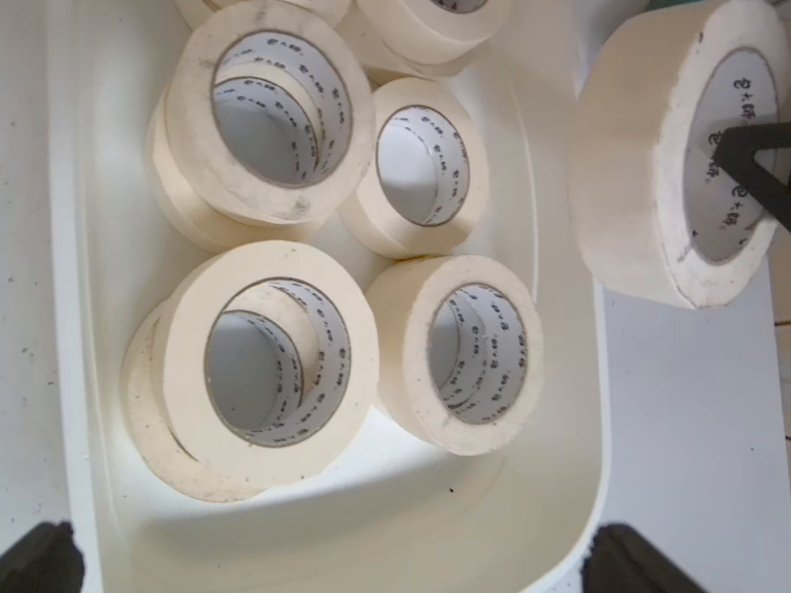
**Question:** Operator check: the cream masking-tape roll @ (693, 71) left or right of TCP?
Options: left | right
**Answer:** right

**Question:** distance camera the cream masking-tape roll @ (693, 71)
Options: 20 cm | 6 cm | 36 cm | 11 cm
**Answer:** 20 cm

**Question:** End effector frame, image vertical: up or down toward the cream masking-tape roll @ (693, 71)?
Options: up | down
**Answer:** up

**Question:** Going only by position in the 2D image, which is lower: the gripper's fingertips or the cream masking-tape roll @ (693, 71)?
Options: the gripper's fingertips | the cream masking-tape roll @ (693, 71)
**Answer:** the gripper's fingertips

